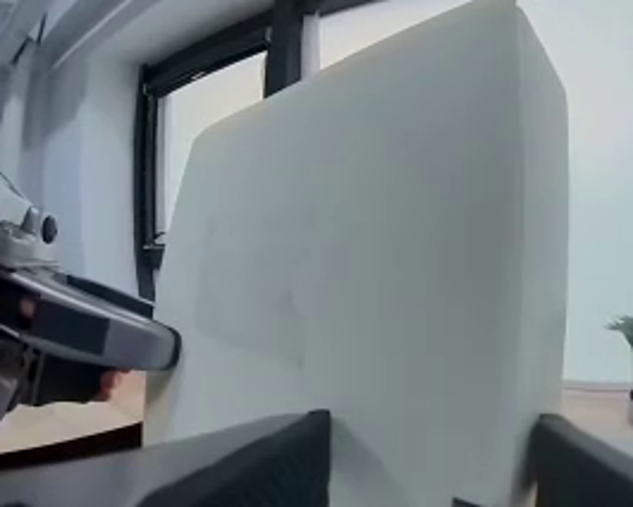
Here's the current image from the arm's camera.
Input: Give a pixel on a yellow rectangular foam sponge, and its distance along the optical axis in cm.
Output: This image doesn't seem to have a yellow rectangular foam sponge in it.
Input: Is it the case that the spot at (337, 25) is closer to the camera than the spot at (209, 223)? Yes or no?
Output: no
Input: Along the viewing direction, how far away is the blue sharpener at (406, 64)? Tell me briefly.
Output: There isn't a blue sharpener in this view.
